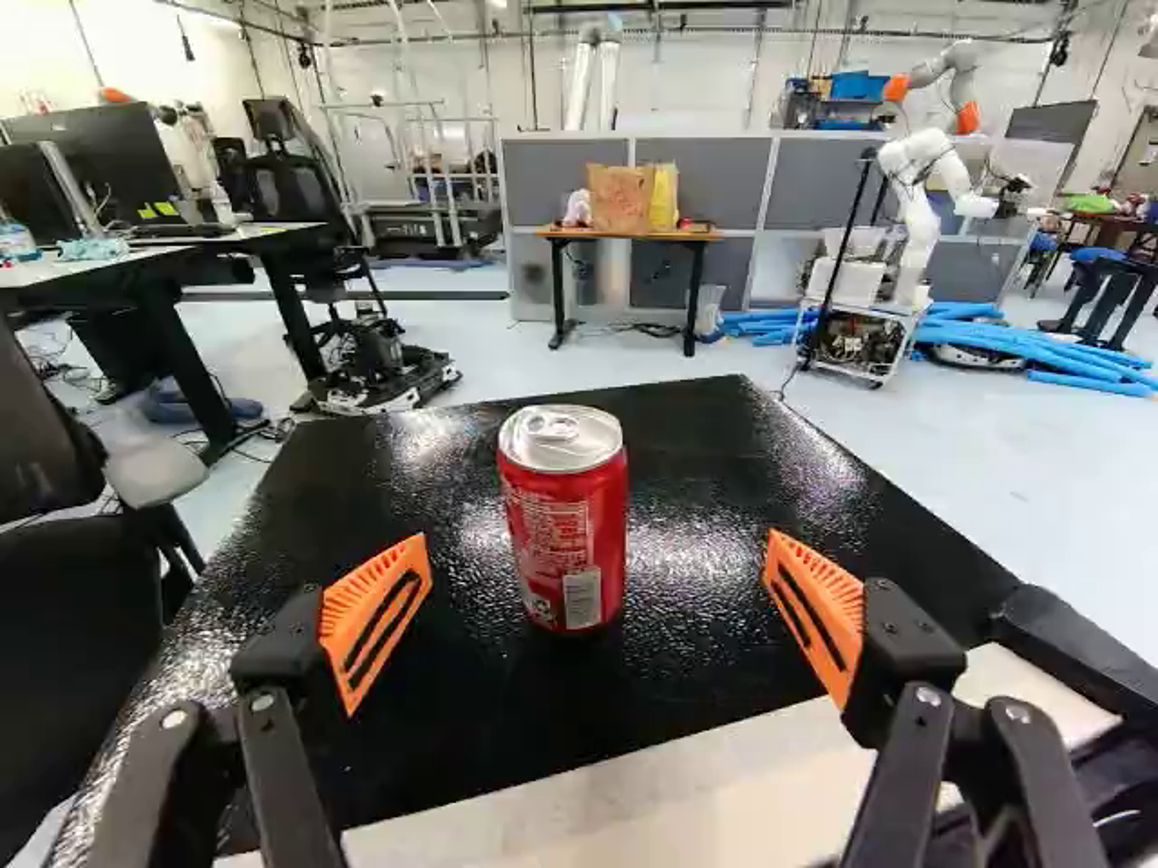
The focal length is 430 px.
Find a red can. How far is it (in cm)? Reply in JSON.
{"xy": [563, 525], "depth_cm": 18.4}
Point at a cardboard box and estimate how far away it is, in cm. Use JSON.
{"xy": [619, 198], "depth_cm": 220.0}
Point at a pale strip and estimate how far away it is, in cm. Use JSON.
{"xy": [724, 787], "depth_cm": 16.2}
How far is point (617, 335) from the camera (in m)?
3.135
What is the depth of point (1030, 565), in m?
1.321
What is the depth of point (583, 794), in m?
0.160
